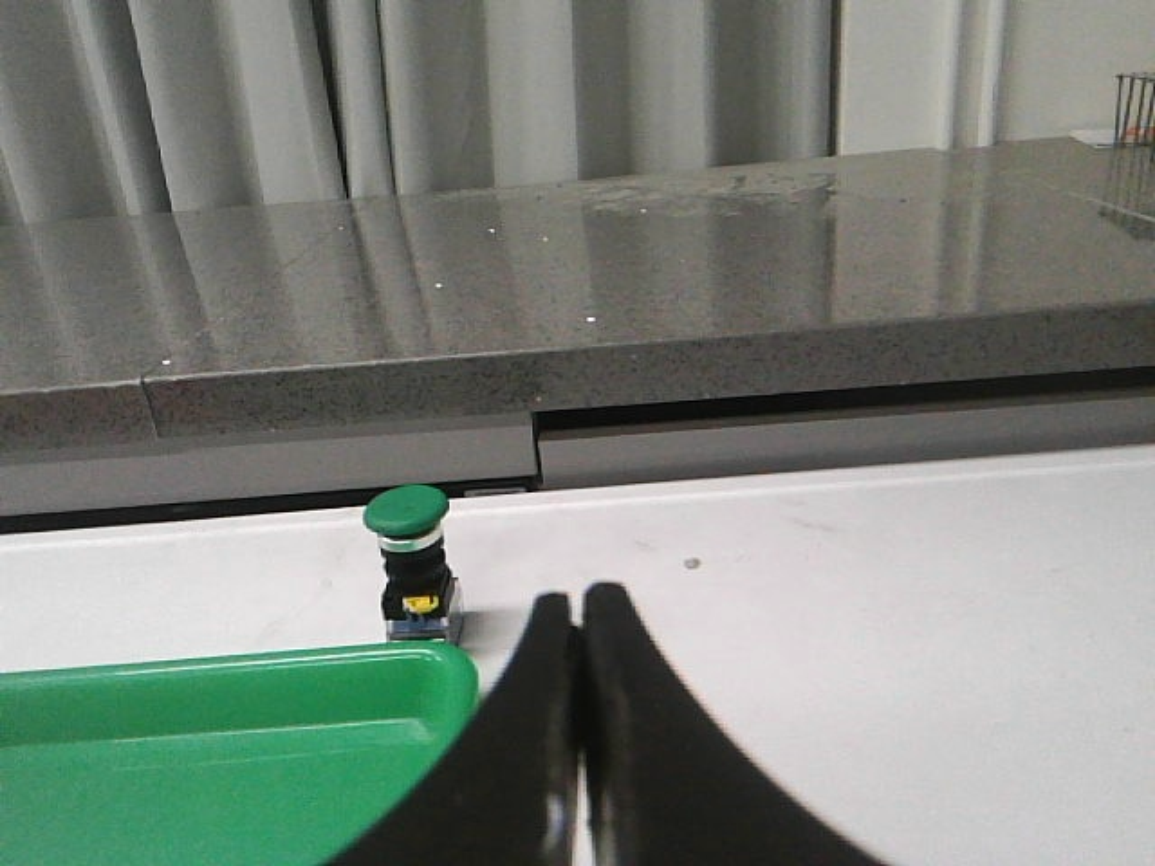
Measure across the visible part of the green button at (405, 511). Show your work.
True size ≈ 3.6 cm
Opposite edges: (365, 511), (446, 511)
Apparent size = 446 - 365 = 81 px
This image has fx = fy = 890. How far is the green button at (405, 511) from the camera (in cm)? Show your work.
Depth = focal length · true size / apparent size = 890 · 3.6 / 81 = 39.6 cm
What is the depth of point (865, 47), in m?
1.051
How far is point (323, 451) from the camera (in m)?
0.554
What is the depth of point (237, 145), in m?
1.125
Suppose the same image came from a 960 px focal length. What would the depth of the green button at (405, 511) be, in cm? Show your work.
Depth = focal length · true size / apparent size = 960 · 3.6 / 81 = 42.7 cm
